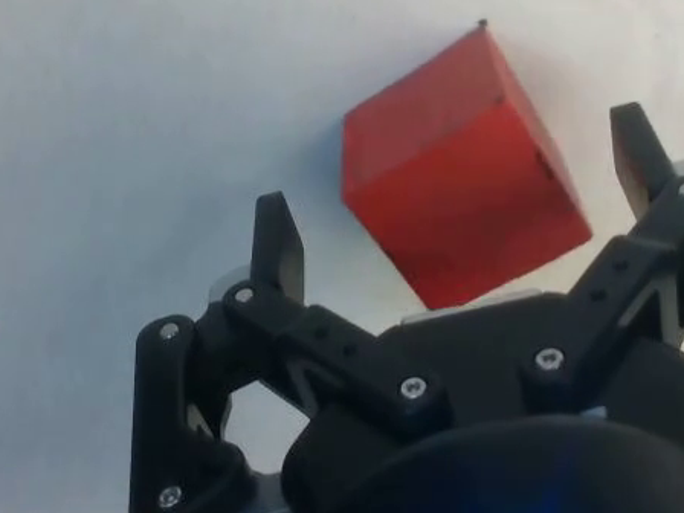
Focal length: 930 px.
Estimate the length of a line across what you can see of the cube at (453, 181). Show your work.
True size ≈ 6.7 cm
Edges: (397, 81), (510, 280)
Size in pixels = √((510 - 397)² + (280 - 81)²) = 229 px
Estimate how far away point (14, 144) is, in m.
0.286
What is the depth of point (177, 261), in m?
0.309
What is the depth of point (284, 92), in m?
0.274
